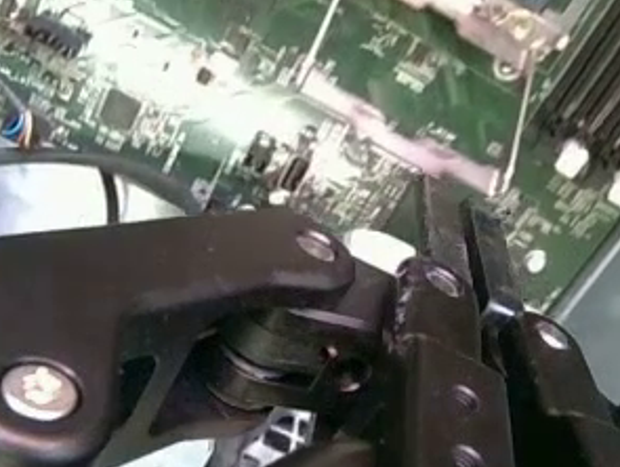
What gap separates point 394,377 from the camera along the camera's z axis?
0.097 metres

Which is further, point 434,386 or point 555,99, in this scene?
point 555,99

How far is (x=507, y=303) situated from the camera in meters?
0.134

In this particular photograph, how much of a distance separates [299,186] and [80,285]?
0.200 meters

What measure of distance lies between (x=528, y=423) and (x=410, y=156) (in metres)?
0.175

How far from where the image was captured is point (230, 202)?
290 mm

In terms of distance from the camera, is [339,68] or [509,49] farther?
[339,68]

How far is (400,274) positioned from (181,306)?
0.149ft

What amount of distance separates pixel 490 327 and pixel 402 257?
1.9 centimetres

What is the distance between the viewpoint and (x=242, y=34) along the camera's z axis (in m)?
0.265

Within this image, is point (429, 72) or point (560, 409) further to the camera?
point (429, 72)

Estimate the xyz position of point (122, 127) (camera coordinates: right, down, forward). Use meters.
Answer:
(-0.061, -0.034, 0.281)

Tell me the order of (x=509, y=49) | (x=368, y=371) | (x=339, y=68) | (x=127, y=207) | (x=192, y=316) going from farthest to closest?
(x=127, y=207) > (x=339, y=68) > (x=509, y=49) > (x=368, y=371) > (x=192, y=316)

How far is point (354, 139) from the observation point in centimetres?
27.6

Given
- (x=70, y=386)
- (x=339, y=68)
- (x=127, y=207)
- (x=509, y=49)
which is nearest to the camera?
(x=70, y=386)

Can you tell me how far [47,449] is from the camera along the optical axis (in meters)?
0.067

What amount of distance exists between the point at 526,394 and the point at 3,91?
0.219 metres

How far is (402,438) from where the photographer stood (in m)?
0.082

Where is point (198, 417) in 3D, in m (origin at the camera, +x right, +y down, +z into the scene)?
(-0.014, 0.023, 0.107)

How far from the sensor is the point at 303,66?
26.7 centimetres

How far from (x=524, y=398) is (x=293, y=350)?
0.033 meters

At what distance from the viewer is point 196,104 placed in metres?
0.275

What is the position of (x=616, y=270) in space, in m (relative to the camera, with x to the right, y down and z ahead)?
(0.104, 0.012, 0.273)
